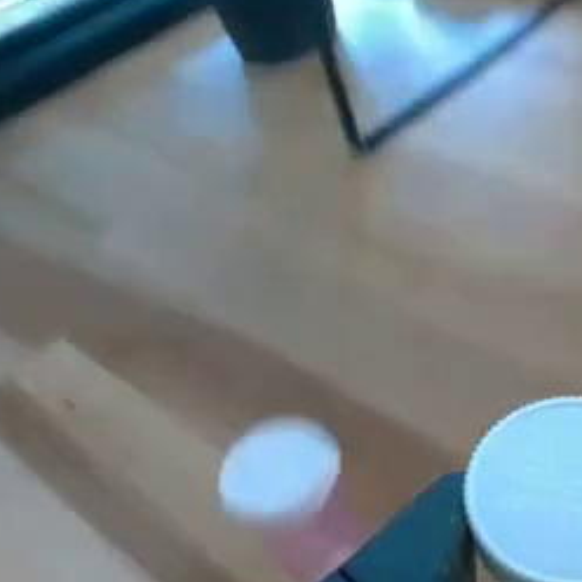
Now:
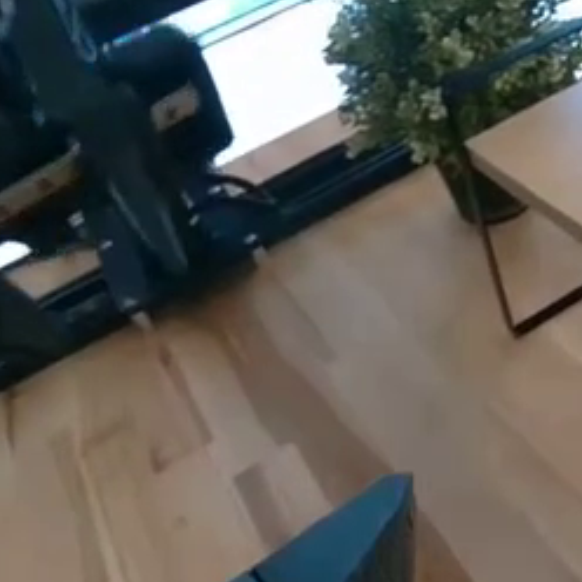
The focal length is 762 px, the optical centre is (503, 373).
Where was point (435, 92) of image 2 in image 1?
out of view
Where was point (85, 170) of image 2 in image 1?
out of view
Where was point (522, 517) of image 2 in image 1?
[446, 332]
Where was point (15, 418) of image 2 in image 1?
out of view
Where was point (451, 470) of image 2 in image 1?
[321, 308]
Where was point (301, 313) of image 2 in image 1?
[38, 195]
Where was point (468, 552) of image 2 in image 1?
[381, 393]
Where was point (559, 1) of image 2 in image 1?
out of view
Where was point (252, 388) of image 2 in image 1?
out of view
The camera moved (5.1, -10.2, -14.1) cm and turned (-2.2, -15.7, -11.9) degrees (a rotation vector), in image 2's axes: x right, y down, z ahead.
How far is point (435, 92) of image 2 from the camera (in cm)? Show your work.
Match in image 1: out of view, so can't triangulate
Depth ~ 47.1 cm
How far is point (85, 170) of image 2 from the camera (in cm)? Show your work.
Match in image 1: out of view, so can't triangulate
Depth ~ 30.9 cm
